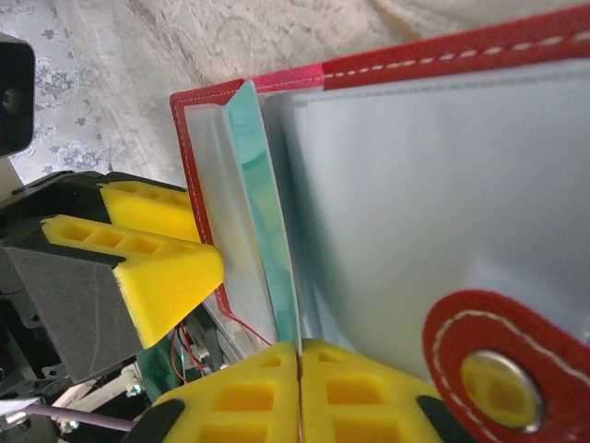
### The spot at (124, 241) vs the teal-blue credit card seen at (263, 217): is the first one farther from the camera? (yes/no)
Yes

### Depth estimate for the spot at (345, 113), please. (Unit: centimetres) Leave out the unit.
6.7

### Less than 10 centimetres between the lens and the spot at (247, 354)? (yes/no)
No

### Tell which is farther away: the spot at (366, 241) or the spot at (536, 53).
spot at (366, 241)

